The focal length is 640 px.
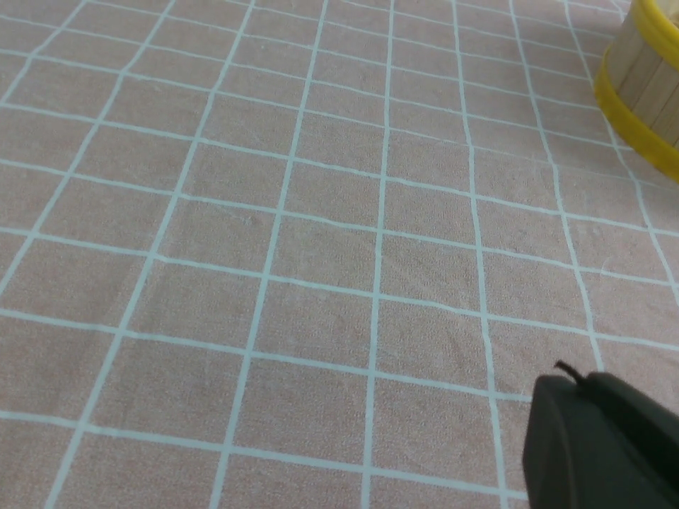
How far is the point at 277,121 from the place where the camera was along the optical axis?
0.346 m

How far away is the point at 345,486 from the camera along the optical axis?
21.1cm

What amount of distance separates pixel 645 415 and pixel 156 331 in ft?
0.596

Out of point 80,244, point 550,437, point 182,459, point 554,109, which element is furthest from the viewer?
point 554,109

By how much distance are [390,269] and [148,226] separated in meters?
0.108

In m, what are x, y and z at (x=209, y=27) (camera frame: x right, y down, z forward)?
(-0.082, -0.142, 0.403)

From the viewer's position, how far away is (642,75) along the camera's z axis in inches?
15.16

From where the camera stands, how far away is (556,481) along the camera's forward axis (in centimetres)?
9.4

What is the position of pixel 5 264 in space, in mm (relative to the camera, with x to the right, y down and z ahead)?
(-131, 4, 248)

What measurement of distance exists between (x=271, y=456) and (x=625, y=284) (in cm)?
19.1

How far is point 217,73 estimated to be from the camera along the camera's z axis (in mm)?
368

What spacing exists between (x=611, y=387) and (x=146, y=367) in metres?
0.167

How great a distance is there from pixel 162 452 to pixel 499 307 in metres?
0.154

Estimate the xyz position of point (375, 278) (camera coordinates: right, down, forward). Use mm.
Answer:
(16, 10, 280)

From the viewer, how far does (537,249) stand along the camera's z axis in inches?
12.31

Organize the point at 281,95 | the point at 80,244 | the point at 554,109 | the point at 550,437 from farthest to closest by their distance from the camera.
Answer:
the point at 554,109 → the point at 281,95 → the point at 80,244 → the point at 550,437

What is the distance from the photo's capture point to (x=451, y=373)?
252 mm

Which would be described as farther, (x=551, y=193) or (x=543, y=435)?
(x=551, y=193)

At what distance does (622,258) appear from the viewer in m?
0.319

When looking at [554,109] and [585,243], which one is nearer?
[585,243]

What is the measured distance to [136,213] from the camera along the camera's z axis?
0.280m

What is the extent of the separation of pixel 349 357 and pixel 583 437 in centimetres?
15.8

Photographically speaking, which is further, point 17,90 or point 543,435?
point 17,90
